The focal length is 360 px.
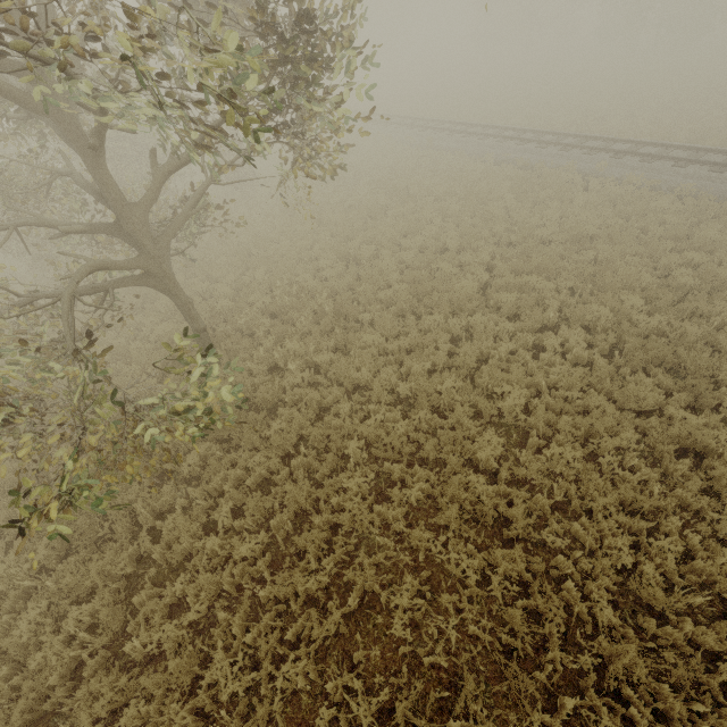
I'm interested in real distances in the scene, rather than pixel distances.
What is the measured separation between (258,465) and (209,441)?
1407 millimetres

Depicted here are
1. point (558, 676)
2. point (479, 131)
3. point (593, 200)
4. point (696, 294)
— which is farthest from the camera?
point (479, 131)

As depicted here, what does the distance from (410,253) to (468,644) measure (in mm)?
11157

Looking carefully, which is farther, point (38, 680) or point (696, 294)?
point (696, 294)

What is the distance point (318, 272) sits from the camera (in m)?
13.4

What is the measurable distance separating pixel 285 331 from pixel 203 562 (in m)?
6.19

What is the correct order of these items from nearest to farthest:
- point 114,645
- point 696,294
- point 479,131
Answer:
1. point 114,645
2. point 696,294
3. point 479,131

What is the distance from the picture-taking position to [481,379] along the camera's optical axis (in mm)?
8344

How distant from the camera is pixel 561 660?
4941 mm

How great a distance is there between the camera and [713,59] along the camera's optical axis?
95.5ft

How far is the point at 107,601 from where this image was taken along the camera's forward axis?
559 cm

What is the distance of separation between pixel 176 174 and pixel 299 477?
20461 mm

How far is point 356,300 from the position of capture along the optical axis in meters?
11.7

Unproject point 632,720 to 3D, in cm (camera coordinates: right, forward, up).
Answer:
(330, 447, -439)

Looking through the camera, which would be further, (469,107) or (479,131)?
(469,107)

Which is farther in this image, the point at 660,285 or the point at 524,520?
the point at 660,285

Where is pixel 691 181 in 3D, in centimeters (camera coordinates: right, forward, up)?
(1247, 1384, 694)

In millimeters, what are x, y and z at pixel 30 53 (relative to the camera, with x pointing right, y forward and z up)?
(-3112, 3393, 2889)

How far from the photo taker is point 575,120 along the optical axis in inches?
860

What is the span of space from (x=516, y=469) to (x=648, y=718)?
3.29 meters

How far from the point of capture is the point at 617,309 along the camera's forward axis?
900 centimetres

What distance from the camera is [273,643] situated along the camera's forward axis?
17.6 feet

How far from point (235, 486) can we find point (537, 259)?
34.3 feet
